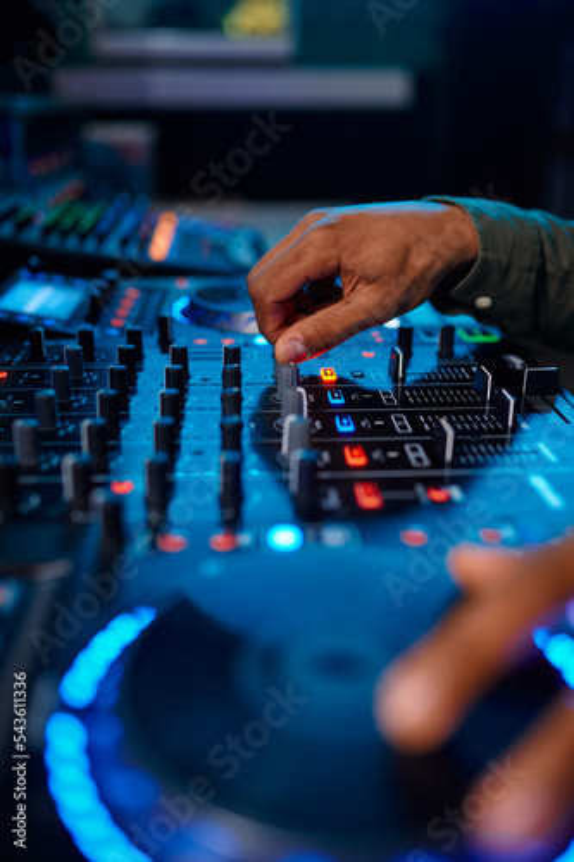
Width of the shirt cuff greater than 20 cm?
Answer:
no
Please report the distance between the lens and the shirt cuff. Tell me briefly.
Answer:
Looks like 85.9 cm.
